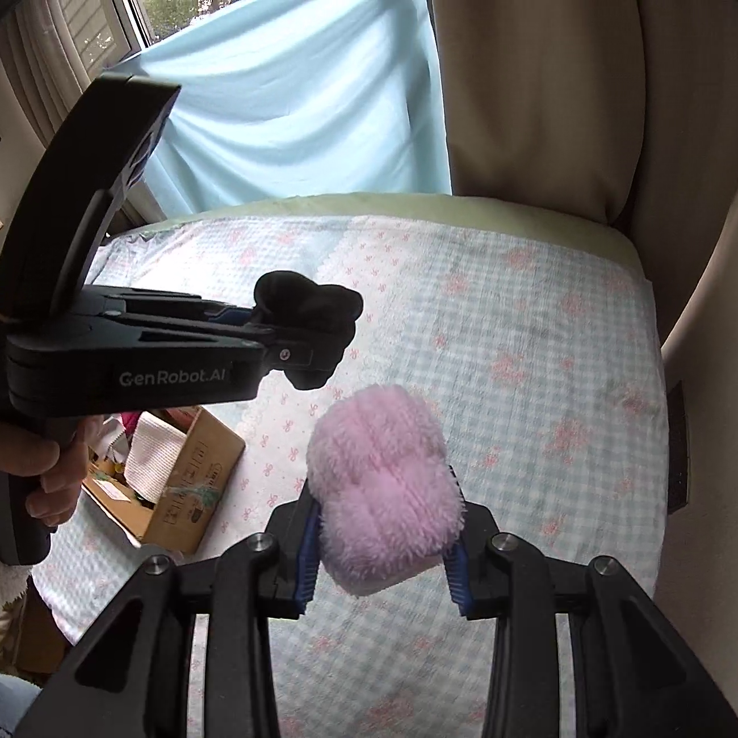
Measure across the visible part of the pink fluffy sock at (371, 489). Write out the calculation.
Real span ≈ 4.0 cm
Edge pixels: (321, 504), (448, 467)
Apparent span = √((448 - 321)² + (504 - 467)²) = 132 px
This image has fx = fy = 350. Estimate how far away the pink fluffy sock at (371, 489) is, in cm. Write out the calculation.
Distance from the camera = focal length · real span / apparent span = 350 · 4.0 / 132 = 10.6 cm
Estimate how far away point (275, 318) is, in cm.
14.8
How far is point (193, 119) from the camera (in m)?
0.774
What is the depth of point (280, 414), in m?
0.435
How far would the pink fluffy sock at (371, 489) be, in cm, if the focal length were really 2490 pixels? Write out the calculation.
Distance from the camera = focal length · real span / apparent span = 2490 · 4.0 / 132 = 75.5 cm
